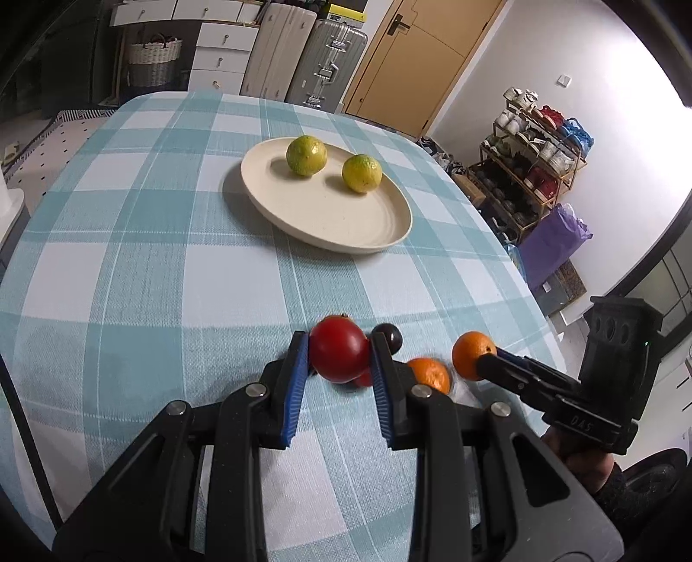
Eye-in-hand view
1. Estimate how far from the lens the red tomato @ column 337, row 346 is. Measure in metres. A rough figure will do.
0.11m
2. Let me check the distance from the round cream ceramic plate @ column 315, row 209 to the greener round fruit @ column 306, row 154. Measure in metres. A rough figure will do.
0.06m
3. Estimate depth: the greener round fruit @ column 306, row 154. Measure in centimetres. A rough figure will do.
27cm
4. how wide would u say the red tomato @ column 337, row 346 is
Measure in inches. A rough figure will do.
1in
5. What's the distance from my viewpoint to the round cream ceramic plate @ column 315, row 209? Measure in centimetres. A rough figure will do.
28cm
